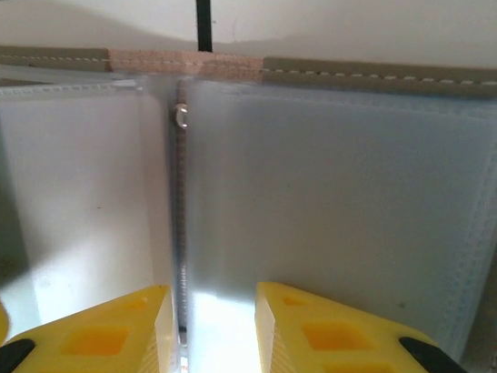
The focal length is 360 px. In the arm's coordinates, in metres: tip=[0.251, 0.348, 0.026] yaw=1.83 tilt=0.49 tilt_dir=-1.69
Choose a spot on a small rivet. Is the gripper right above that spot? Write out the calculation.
Small rivet: pixel (180, 115)
Where the gripper would land: (218, 296)
Offset right in the picture ~ -0.010 m
Offset up in the picture ~ 0.047 m
Picture right, in the arm's axes = (cos(yaw), sin(yaw)) = (cos(1.83), sin(1.83)) = (-0.256, 0.967)
Picture up, in the arm's axes = (-sin(yaw), cos(yaw)) = (-0.967, -0.256)
Move = offset right * picture right + offset up * picture up = -0.010 * (-0.256, 0.967) + 0.047 * (-0.967, -0.256) = (-0.043, -0.022) m
Goal = tip + move = (0.251, 0.348) + (-0.043, -0.022) = (0.208, 0.326) m
Length of the move = sqrt((-0.043)**2 + (-0.022)**2) = 0.048 m
Lined up (within 0.02 m)? 0.048 >= 0.02, so no
